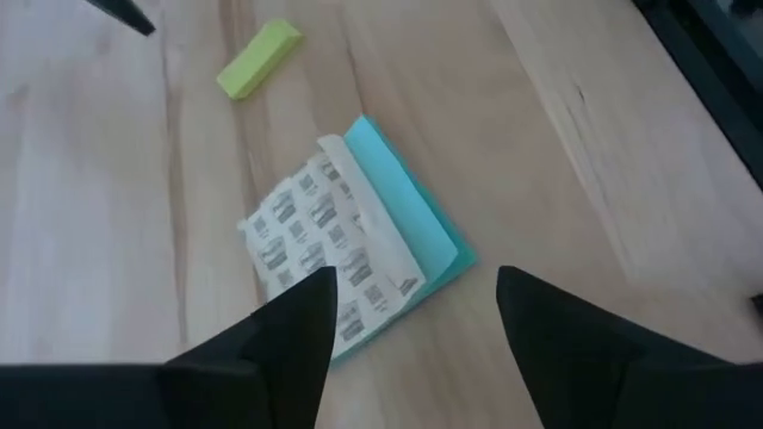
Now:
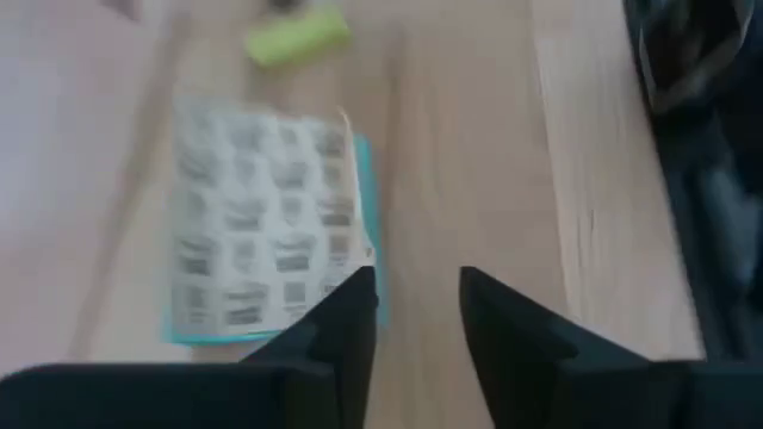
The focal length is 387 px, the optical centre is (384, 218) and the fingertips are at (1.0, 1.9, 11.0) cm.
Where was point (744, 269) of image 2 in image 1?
out of view
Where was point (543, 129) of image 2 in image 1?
[502, 31]
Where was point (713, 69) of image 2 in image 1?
out of view
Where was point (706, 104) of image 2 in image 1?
out of view
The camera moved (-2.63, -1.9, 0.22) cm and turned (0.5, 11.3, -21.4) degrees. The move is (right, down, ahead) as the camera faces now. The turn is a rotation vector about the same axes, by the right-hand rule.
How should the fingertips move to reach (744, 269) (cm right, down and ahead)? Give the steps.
Same point in image 1: out of view, so can't triangulate
Depth ≈ 13.9 cm
Right of the camera ≈ 13.1 cm
Down from the camera ≈ 1.9 cm
From the fingertips = (right, down, depth) - fingertips = (13.1, 1.9, 13.9) - (1.0, 1.9, 11.0) = (12.1, 0.0, 2.9) cm
Between the fingers? no
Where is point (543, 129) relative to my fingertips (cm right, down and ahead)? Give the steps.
Same point in image 1: (502, 31)
Lens distortion: small
Corrected for the turn = (502, 31) rotated by (-0.5, -11.3, 21.4) degrees = (479, 84)
Shift in x = 479 - 543 = -64 px
Pixels from centre = 479 - 384 = 95 px
Depth = (focal length · move right - pixels from centre · move ahead) / shift = (387 · (-2.63) - 95 · 0.22) / (-64) = (-1017.81 - 20.9) / (-64) = -1038.71 / (-64) = 16.2 cm
Right of the camera = (x - centre x) · depth / focal length = (543 - 384) · 16.2 / 387 = 6.7 cm
Down from the camera = (y - centre y) · depth / focal length = (129 - 218) · 16.2 / 387 = -3.7 cm
From the fingertips = (right, down, depth) - fingertips = (6.7, -3.7, 16.2) - (1.0, 1.9, 11.0) = (5.7, -5.6, 5.2) cm
Between the fingers? no
